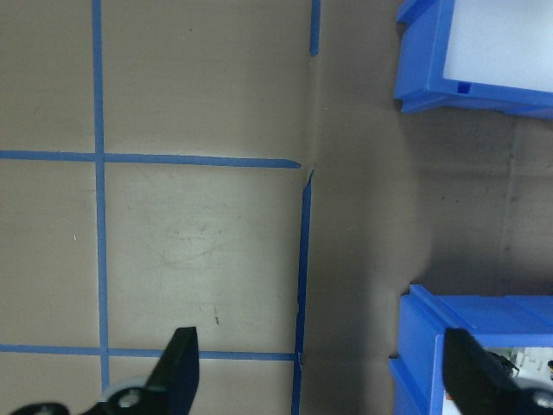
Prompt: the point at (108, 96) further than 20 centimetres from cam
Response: yes

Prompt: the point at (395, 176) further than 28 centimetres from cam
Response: yes

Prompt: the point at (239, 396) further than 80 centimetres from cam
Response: no

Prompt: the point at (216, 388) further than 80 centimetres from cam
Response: no

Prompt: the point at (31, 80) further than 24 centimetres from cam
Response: yes

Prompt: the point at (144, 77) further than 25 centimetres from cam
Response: yes

